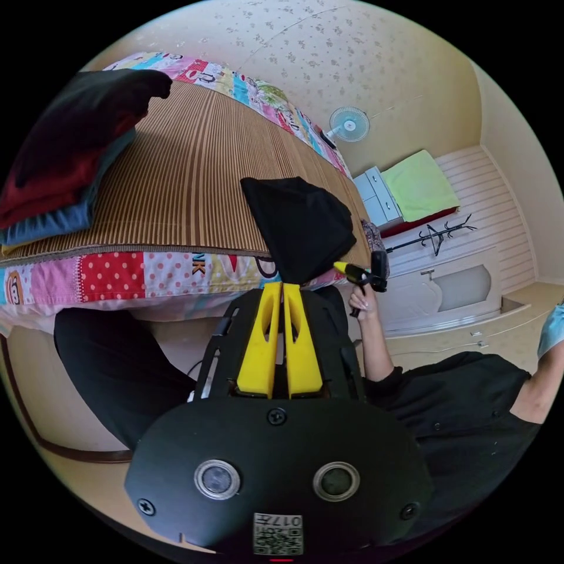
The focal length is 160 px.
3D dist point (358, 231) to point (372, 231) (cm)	18.4
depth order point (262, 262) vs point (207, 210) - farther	point (262, 262)
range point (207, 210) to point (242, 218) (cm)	8.2
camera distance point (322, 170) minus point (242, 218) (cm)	45.0
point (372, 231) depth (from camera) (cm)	98.5
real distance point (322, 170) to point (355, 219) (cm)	35.7
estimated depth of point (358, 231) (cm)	88.9
